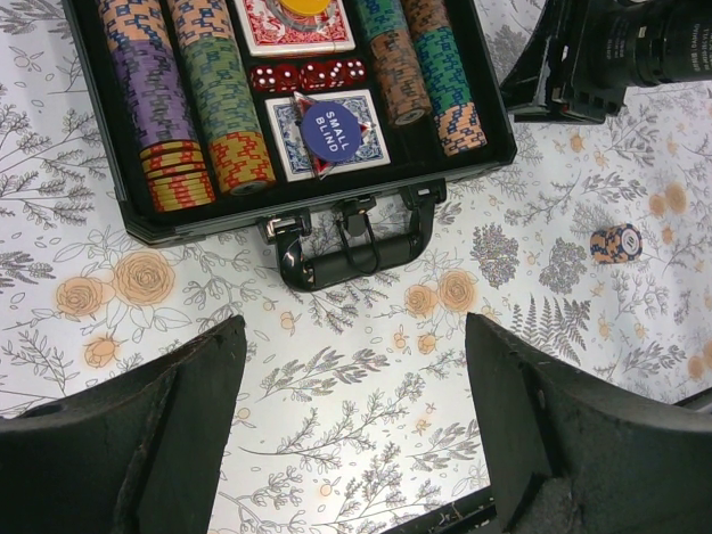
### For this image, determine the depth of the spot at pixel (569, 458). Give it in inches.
About 3.0 in

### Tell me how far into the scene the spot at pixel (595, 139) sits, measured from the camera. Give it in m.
About 0.510 m

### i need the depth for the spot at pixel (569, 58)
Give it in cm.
About 34.7 cm

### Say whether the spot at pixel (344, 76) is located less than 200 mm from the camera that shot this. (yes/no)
No

